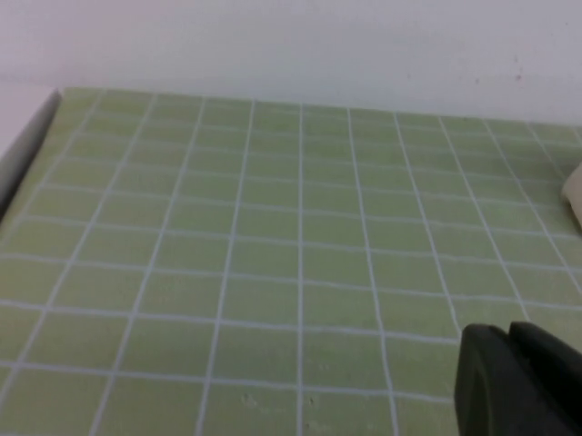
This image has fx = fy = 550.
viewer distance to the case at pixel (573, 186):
45.2 centimetres
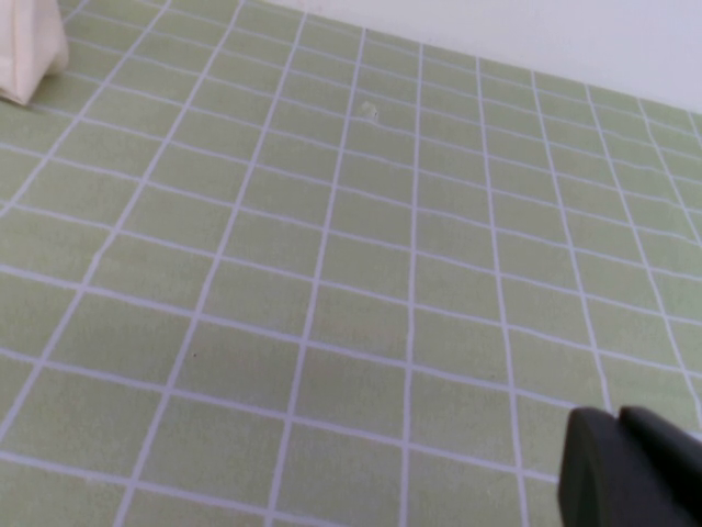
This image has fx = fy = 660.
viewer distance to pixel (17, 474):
23.8 centimetres
